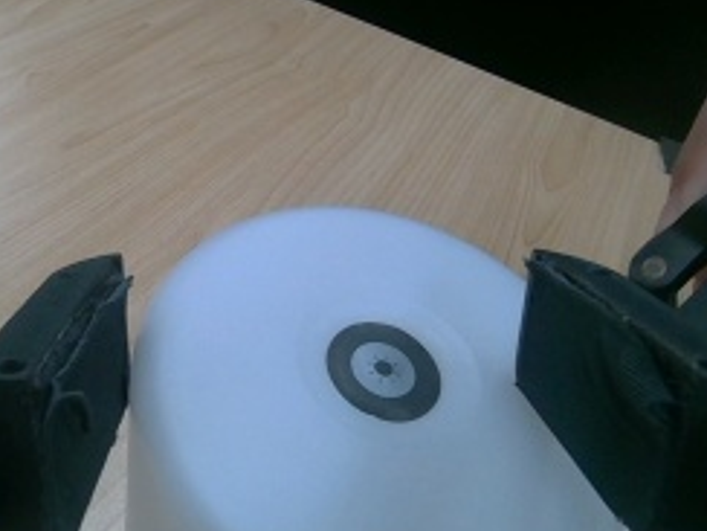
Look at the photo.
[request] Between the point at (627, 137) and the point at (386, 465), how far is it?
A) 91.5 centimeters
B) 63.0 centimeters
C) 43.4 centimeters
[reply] C
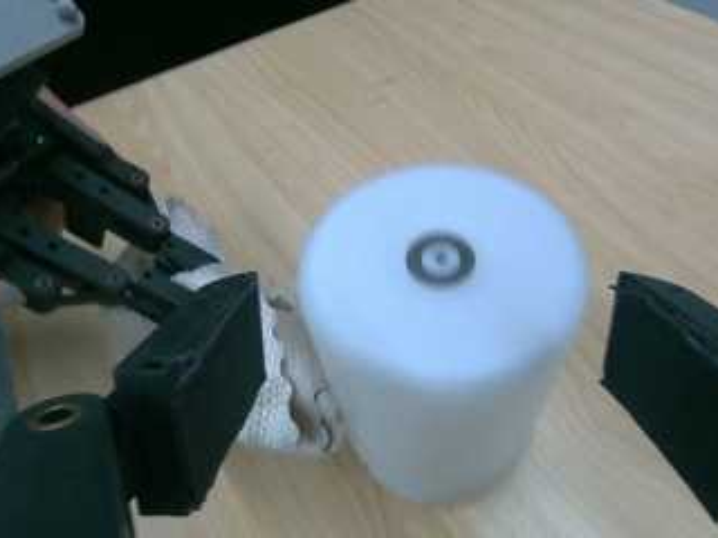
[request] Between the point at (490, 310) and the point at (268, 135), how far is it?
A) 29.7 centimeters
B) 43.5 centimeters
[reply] A
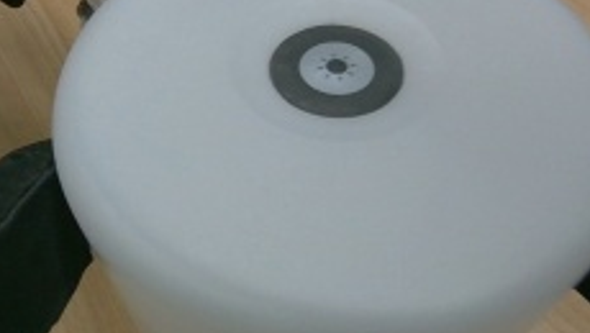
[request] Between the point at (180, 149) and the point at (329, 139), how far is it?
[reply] 1.7 centimeters
